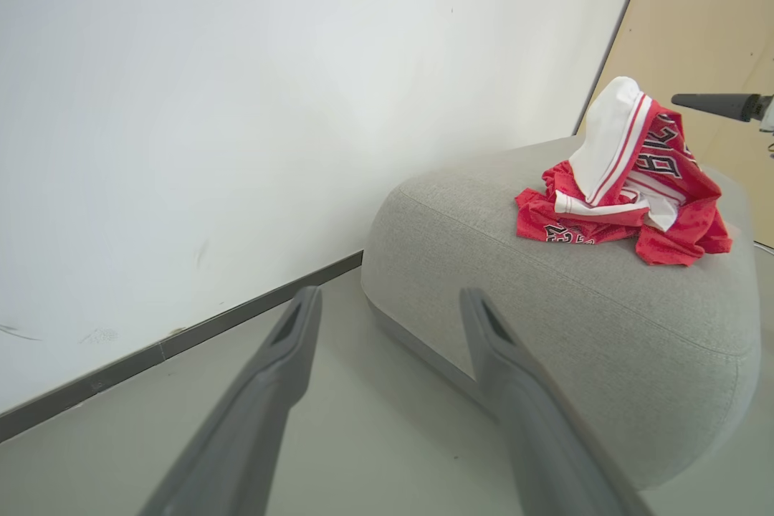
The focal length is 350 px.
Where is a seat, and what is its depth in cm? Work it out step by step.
Pixel: (584, 323)
Edges: (405, 181), (759, 374)
Apparent size = sqrt((759 - 405)^2 + (374 - 181)^2) = 403 px
Real size: about 50.8 cm
Distance = focal length * real size / apparent size = 350 * 50.8 / 403 = 44.1 cm
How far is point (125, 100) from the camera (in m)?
0.410
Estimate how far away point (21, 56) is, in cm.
32.6
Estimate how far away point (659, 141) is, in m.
0.385
